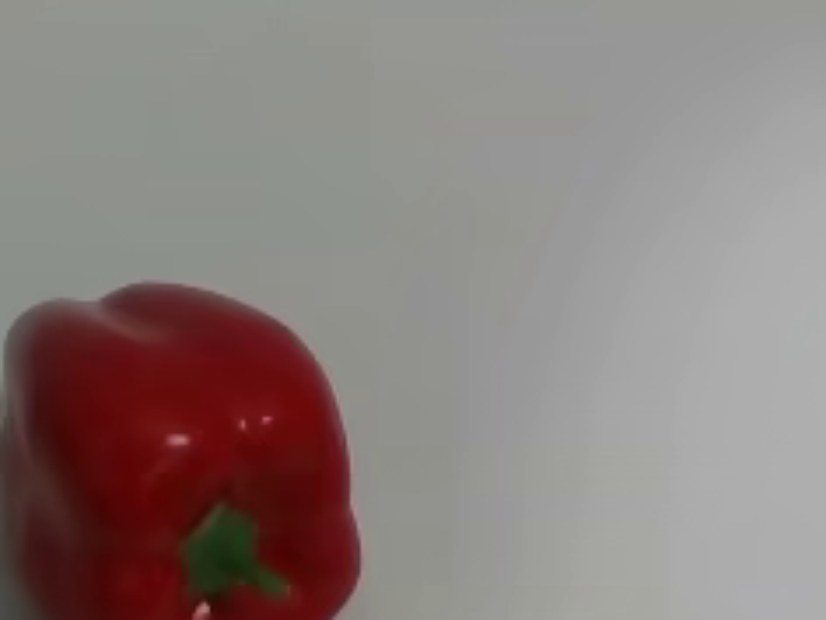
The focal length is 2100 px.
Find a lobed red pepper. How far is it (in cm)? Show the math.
Pixel: (180, 534)
Edge pixels: (9, 514), (349, 450)
Span in the image = √((349 - 9)² + (514 - 450)²) = 346 px
True span ≈ 7.3 cm
Depth = focal length · true span / span in the image = 2100 · 7.3 / 346 = 44.3 cm
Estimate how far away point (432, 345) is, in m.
0.523
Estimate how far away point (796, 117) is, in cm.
58.5
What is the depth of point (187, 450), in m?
0.416
